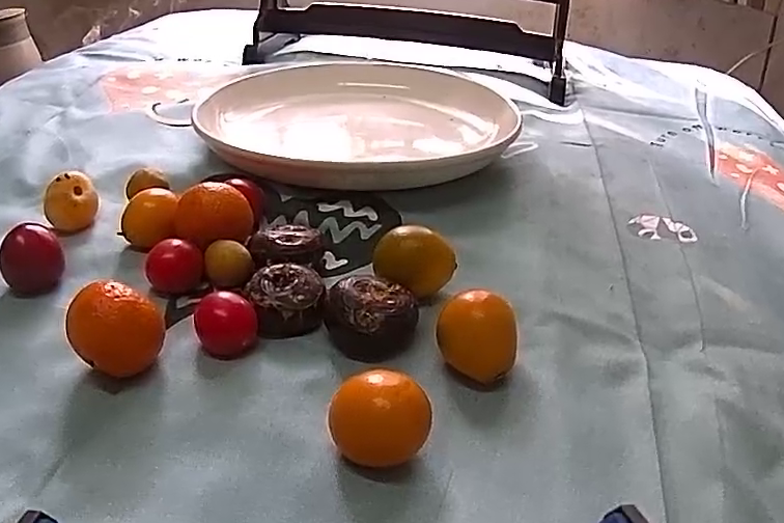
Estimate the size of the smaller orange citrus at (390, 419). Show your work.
Actual span ≈ 4.0 cm
Edge pixels: (327, 419), (432, 419)
Span in the image = 432 − 327 = 105 px
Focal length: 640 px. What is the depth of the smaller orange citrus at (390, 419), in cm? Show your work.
Depth = focal length × actual span ÷ span in the image = 640 × 4.0 ÷ 105 = 24.4 cm
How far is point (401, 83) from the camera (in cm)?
56.4
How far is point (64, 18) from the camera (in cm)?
141.6
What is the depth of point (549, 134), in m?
0.522
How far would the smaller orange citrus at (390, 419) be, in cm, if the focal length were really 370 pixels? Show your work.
Depth = focal length × actual span ÷ span in the image = 370 × 4.0 ÷ 105 = 14.1 cm
